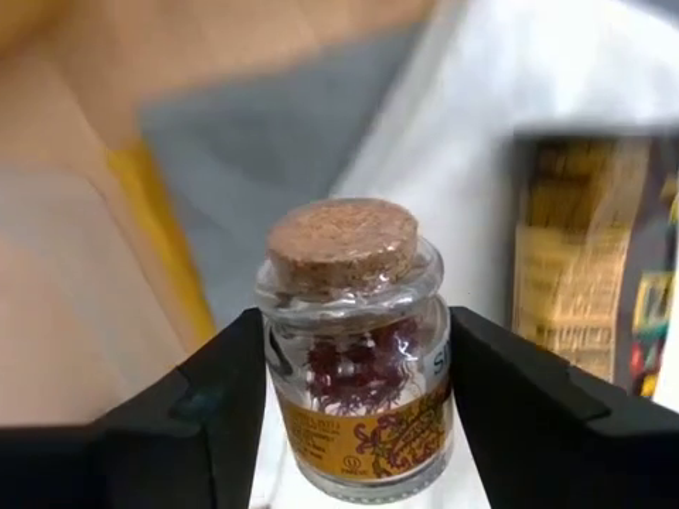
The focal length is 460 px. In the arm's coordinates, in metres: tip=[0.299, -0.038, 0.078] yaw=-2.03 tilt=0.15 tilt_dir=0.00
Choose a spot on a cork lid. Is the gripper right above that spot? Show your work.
Cork lid: at (343, 243)
Spot straight below the gripper: (353, 332)
Gap right in the picture ~ -0.003 m
Gap up in the picture ~ 0.025 m
Picture right, in the arm's axes = (cos(yaw), sin(yaw)) = (cos(-2.03), sin(-2.03)) = (-0.443, -0.896)
Picture up, in the arm's axes = (-sin(yaw), cos(yaw)) = (0.896, -0.443)
Move = gap right * picture right + gap up * picture up = -0.003 * (-0.443, -0.896) + 0.025 * (0.896, -0.443) = (0.024, -0.008) m
Target = tip + move = (0.299, -0.038) + (0.024, -0.008) = (0.323, -0.046) m
Distance to move = sqrt(0.024**2 + (-0.008)**2) = 0.025 m
Lined up (within 0.02 m)? 0.025 >= 0.02, so no
